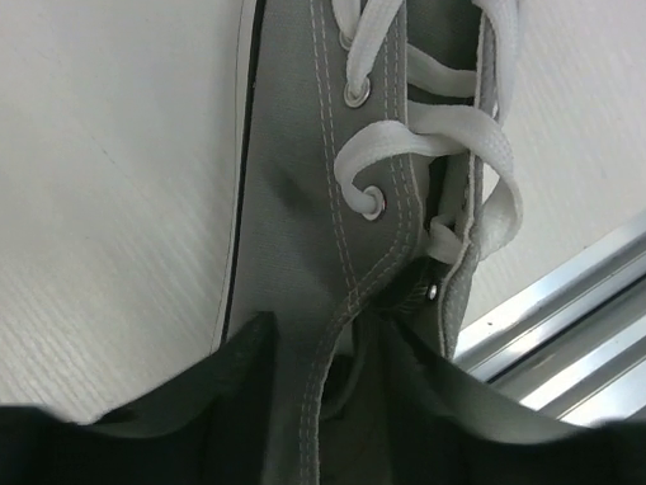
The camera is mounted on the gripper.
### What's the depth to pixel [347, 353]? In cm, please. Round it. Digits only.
14

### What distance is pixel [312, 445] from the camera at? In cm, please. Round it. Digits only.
14

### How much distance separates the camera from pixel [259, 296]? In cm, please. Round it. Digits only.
15

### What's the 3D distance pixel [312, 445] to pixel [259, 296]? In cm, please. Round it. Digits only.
5

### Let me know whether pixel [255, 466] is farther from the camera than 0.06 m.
Yep.

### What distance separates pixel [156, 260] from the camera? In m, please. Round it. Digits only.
0.18

